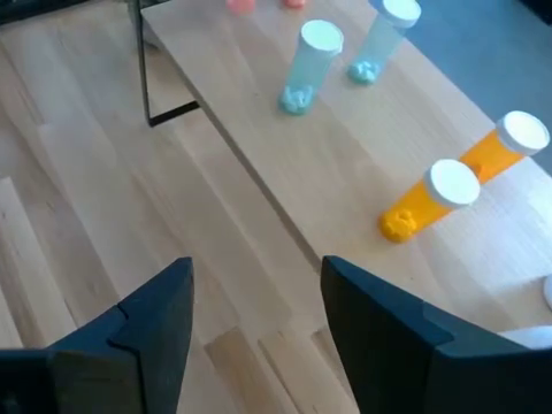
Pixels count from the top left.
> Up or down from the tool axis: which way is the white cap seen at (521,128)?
Up
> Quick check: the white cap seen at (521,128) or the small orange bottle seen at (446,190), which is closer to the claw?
The small orange bottle
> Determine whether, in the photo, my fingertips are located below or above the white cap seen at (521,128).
Below
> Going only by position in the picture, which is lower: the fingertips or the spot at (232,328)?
The spot at (232,328)
